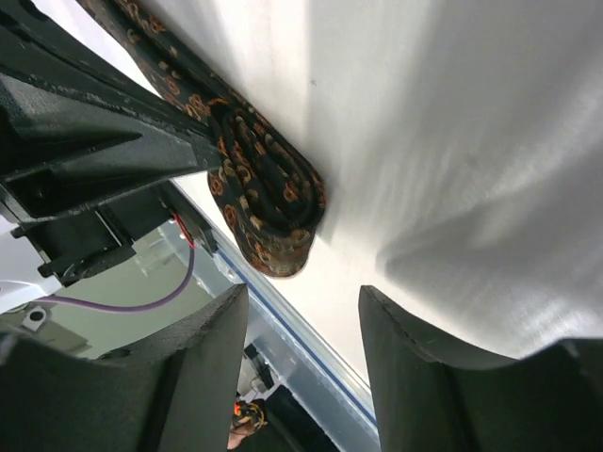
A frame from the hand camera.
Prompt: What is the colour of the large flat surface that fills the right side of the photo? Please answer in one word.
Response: White

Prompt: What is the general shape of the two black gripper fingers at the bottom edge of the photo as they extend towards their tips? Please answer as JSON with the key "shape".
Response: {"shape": "tapered"}

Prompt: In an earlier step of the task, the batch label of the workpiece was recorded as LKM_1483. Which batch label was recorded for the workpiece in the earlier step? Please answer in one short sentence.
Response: The recorded batch label was LKM_1483.

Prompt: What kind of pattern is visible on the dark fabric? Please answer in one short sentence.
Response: The dark fabric bears a floral pattern in brown and orange tones.

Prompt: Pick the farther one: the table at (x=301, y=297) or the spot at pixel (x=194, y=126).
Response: the table at (x=301, y=297)

